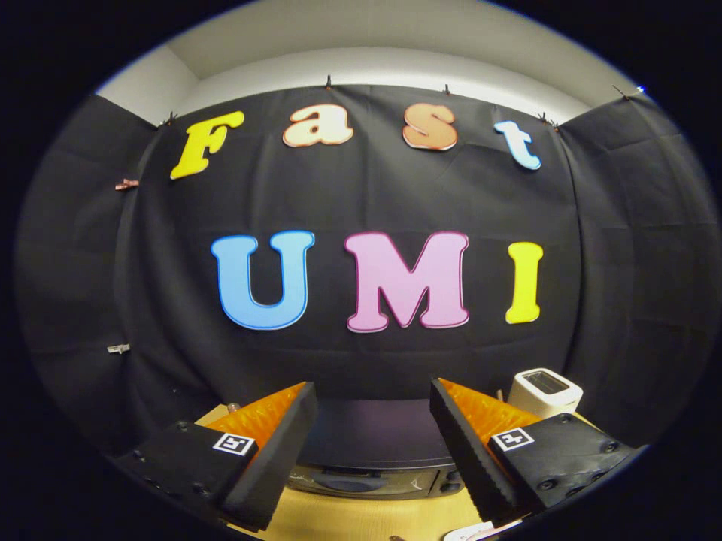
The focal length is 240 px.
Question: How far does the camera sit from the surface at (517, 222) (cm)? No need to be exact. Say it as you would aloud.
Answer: Sixty-seven centimetres

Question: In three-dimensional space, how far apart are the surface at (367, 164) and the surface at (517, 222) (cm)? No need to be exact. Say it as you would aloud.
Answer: Fifty-four centimetres

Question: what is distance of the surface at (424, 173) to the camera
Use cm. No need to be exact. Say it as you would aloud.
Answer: Sixty-seven centimetres

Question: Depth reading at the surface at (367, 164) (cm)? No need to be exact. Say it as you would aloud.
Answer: Sixty-seven centimetres

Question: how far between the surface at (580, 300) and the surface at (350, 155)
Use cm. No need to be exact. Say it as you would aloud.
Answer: One hundred seven centimetres

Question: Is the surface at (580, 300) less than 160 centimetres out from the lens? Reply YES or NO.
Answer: YES

